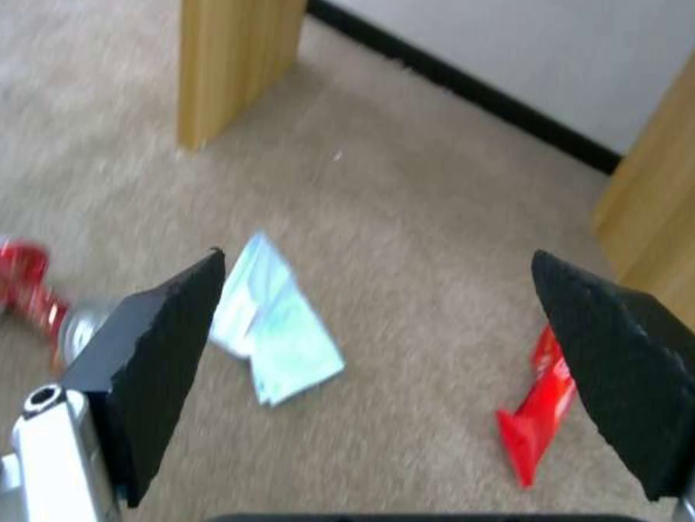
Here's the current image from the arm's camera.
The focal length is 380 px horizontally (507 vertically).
> Which has the larger depth value, point <471, 376> or point <76, 46>?
point <76, 46>
> Quick one: depth of point <292, 267>, in millimetres?
434 mm
> quick q: point <479, 365> farther from cam than point <257, 333>?
yes
> Of point <521, 343> and point <452, 465>, which one is farther from the camera?
point <521, 343>
> Find the real distance, not the image one, between point <76, 46> and point <452, 465>. (in millimetres)
685 mm
